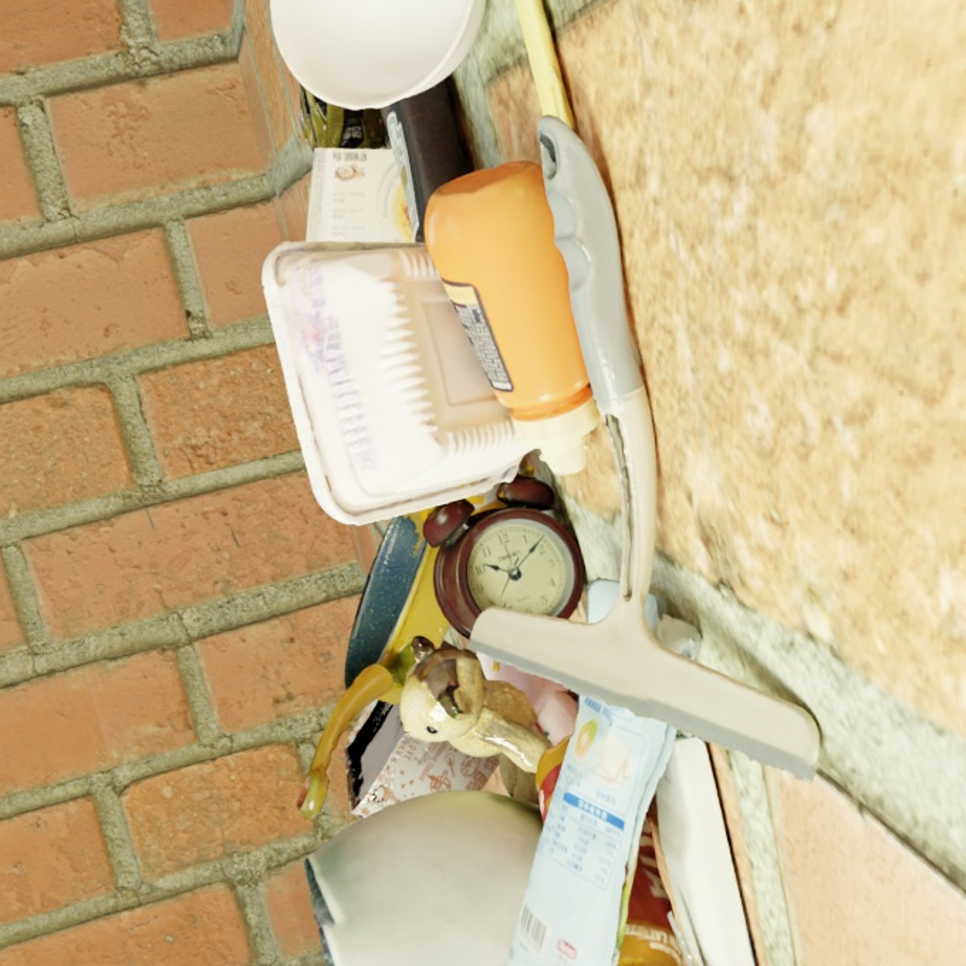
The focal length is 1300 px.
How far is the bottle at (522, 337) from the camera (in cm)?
61.0
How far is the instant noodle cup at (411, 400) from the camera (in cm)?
64.9
